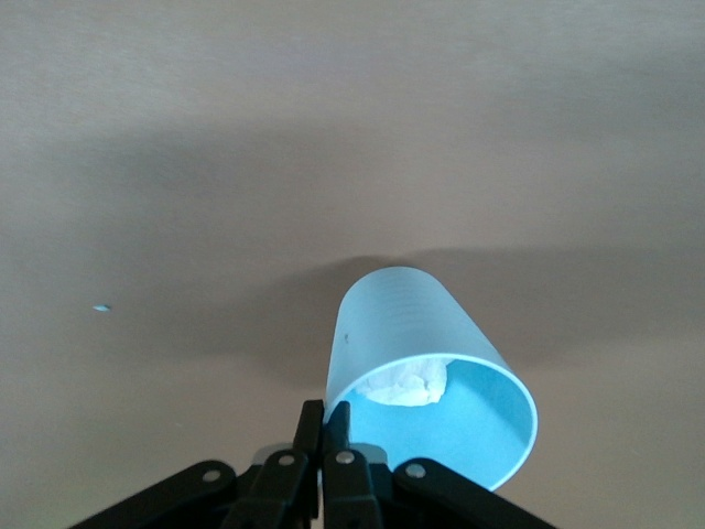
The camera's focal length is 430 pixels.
For this image, is the camera closer to the surface at (662, 109) or not, when compared with the surface at (589, 314)? yes
Range to the surface at (262, 154) in centimetres? Digits only. 21.4
How far off is the surface at (144, 24) from the surface at (662, 109) in centimetres? Digits only. 24.1
Which is the more faraway one, the surface at (7, 238) or the surface at (144, 24)? surface at (7, 238)
Distance between the surface at (218, 213) and the surface at (192, 202) please
I need it in centimetres. Digits only. 1.5
Estimate the distance between the camera and the surface at (192, 202). I need it in centimetres. Digits only. 22.6
camera to the surface at (218, 213) distance pls
I need it in centimetres. Digits only. 22.7
